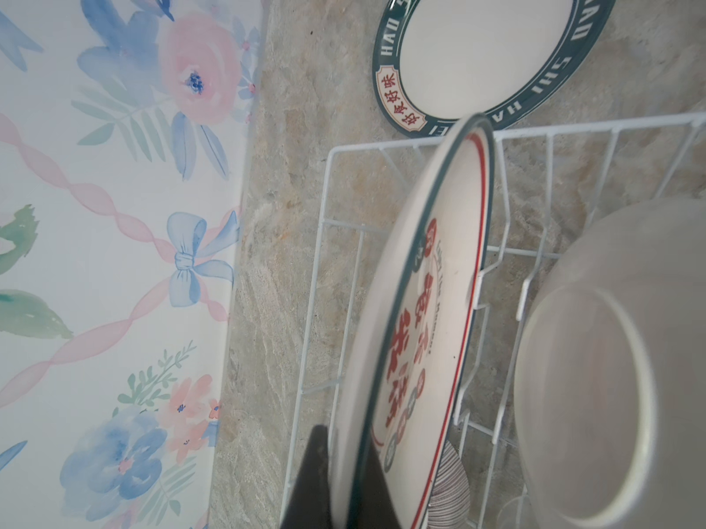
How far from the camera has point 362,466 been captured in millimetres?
72

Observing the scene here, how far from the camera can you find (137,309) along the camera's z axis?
1.358 ft

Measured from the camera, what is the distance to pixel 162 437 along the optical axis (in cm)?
46.7

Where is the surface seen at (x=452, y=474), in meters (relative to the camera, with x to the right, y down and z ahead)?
(0.082, 0.165, 0.252)

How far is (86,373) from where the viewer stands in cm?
37.3

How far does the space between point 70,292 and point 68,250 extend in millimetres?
49

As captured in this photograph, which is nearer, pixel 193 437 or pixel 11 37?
pixel 11 37

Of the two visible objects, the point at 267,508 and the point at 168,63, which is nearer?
the point at 168,63

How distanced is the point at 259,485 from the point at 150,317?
301 mm

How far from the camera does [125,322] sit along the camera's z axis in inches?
15.91

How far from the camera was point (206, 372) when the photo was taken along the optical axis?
0.515 meters

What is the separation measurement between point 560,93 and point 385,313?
0.294 meters

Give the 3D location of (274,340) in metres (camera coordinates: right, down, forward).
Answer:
(-0.121, 0.109, 0.444)

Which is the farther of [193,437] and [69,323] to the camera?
[193,437]

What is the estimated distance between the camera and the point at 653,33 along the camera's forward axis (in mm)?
235

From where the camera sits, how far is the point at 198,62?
0.436m

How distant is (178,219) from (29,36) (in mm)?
230
